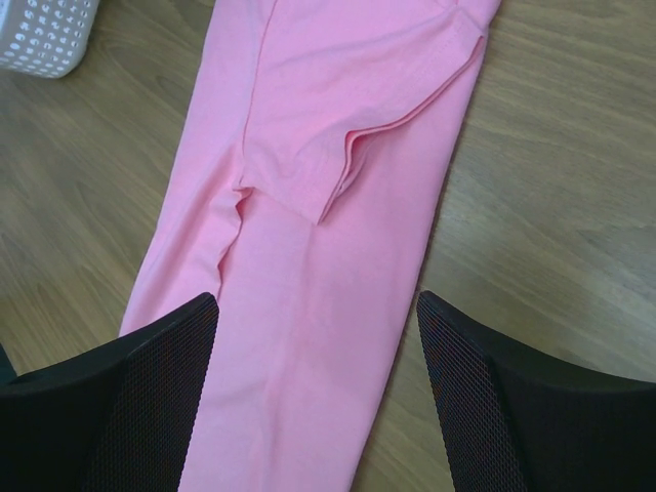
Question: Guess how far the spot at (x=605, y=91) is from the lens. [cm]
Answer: 21.1 cm

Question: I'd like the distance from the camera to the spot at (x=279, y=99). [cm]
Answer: 30.7 cm

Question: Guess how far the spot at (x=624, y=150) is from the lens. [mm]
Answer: 205 mm

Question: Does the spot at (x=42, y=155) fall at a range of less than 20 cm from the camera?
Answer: nope

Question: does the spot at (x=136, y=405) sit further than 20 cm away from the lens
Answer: nope

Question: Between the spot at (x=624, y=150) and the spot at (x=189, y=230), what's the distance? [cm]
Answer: 30.8 cm

